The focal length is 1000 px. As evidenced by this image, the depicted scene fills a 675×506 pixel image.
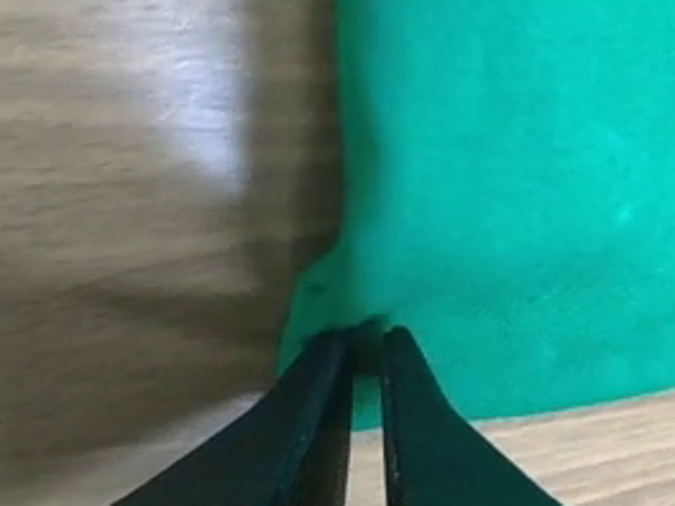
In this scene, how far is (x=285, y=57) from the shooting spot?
0.434ft

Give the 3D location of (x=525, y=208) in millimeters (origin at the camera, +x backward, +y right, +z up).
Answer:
(-154, 29, 7)

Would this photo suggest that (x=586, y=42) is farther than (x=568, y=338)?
No

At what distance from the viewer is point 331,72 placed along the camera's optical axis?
0.136 m

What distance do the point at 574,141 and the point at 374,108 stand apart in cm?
3.7

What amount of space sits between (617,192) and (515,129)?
2.5cm

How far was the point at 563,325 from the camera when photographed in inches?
6.82

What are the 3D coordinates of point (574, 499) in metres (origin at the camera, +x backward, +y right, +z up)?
(-0.197, 0.047, -0.049)

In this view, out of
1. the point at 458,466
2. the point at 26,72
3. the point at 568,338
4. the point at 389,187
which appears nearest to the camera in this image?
the point at 458,466

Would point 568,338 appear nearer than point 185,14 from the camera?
No

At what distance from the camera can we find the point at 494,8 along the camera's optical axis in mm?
140

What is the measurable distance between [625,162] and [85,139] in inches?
3.44

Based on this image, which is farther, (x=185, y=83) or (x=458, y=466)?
(x=185, y=83)

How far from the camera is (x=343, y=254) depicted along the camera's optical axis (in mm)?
146

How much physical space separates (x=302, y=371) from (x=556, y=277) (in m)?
0.060

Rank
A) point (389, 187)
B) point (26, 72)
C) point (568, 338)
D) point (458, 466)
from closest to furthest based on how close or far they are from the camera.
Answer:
point (458, 466)
point (26, 72)
point (389, 187)
point (568, 338)

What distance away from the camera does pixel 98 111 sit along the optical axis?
124mm

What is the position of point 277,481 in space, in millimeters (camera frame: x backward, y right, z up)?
(-89, -5, -20)

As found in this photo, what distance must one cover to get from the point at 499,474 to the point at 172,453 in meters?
0.073

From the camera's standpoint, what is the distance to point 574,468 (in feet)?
0.635

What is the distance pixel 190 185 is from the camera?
0.438 ft

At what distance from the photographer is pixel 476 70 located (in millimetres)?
143
